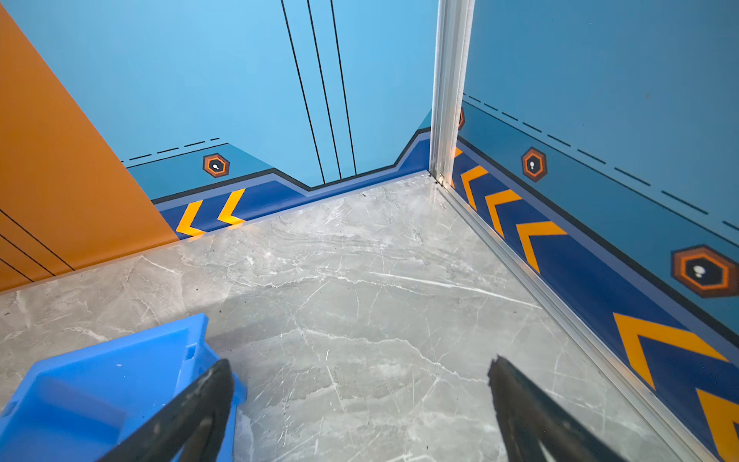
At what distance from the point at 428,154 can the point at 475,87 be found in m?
0.167

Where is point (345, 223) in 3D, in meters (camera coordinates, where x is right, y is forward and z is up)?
(-0.030, 0.486, 0.001)

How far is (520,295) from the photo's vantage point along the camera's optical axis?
34.4 cm

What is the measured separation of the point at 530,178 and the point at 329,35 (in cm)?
37.4

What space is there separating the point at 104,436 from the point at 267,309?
0.190m

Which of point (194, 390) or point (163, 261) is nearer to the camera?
point (194, 390)

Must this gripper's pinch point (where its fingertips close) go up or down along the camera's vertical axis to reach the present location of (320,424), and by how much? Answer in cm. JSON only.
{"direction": "down", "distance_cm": 14.5}

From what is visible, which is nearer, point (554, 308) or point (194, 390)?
point (194, 390)

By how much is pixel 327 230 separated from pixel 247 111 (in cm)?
23.4

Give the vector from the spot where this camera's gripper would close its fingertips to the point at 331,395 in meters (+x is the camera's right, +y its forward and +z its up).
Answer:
(-0.033, 0.193, -0.127)

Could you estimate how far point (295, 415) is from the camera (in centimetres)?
27.8

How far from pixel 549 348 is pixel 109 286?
666mm

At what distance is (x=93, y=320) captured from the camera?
1.310ft

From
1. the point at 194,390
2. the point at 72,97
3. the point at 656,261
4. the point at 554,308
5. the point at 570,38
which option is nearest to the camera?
the point at 194,390

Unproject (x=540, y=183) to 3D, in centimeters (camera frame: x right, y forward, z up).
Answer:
(25.6, 37.1, 5.5)

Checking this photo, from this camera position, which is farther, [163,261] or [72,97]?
[163,261]

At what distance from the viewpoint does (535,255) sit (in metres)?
0.414

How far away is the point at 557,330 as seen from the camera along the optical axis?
1.012ft

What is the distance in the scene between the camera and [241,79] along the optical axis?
41.4cm

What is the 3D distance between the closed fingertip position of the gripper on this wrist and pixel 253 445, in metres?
0.258

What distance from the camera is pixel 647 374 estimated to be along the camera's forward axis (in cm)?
29.5

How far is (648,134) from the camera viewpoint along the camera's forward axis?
0.792 feet

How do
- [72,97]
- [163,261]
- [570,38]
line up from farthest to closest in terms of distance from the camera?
1. [163,261]
2. [72,97]
3. [570,38]

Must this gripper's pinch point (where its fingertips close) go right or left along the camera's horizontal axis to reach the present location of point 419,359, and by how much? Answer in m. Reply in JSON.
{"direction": "right", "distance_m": 0.069}

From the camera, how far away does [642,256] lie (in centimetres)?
27.0

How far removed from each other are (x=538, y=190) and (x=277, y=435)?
1.439 feet

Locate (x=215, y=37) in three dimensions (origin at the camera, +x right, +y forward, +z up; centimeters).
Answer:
(-21.2, 37.6, 25.4)
